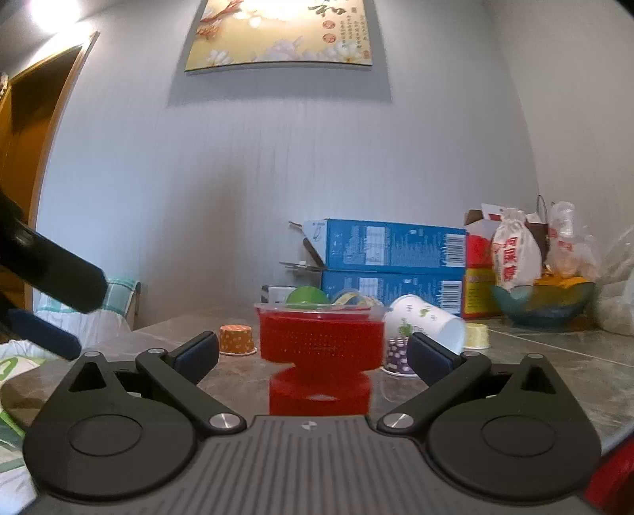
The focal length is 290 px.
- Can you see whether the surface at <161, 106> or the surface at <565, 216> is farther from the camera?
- The surface at <161, 106> is further.
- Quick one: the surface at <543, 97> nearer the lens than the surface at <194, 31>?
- yes
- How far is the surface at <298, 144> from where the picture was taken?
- Maybe 863 millimetres.
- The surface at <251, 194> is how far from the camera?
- 849 millimetres.
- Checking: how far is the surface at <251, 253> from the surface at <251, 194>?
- Approximately 176 millimetres.
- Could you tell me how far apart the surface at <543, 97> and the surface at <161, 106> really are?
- roughly 1463 millimetres
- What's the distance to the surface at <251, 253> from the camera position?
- About 840 millimetres.
